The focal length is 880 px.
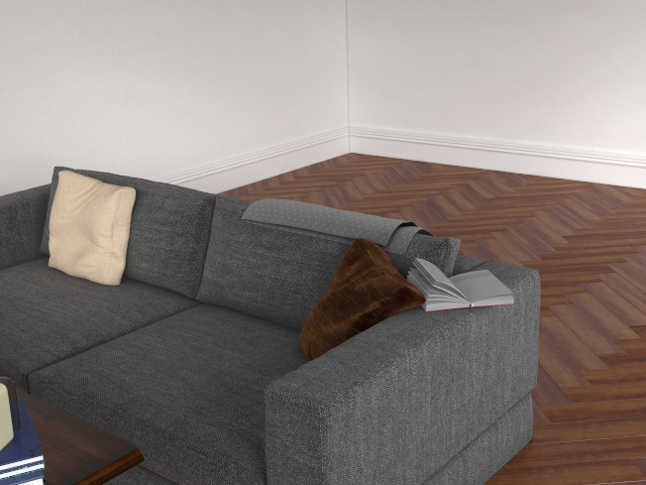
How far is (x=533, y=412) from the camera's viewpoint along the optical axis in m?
3.44

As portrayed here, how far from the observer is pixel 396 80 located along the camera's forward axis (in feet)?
25.0

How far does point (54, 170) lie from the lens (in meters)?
4.24

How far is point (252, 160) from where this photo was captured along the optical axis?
7.07 m

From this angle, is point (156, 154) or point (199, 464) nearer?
point (199, 464)

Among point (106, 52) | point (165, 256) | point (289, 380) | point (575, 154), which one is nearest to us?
point (289, 380)

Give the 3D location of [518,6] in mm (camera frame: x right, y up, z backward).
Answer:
(1494, 1807, -6782)

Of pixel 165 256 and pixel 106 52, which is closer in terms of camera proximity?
pixel 165 256

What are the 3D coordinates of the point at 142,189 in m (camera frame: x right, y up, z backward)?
(-0.80, 0.23, -3.84)

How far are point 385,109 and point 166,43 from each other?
2.33m

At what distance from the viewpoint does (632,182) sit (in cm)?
660

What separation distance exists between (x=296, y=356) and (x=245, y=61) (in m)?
4.23

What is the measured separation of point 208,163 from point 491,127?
7.61 ft

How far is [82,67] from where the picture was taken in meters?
5.62

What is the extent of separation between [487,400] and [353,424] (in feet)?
2.53

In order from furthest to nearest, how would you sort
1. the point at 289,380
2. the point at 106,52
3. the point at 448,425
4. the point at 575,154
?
1. the point at 575,154
2. the point at 106,52
3. the point at 448,425
4. the point at 289,380

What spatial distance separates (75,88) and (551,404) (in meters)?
3.65

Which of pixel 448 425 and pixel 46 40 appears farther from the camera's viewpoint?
pixel 46 40

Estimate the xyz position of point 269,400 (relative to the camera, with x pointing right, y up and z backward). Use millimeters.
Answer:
(-136, -402, -2253)

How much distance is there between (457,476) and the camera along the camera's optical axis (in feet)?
9.22

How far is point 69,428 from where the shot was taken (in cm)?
186

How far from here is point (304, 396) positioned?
2211 mm

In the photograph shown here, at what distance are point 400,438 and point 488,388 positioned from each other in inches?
20.5
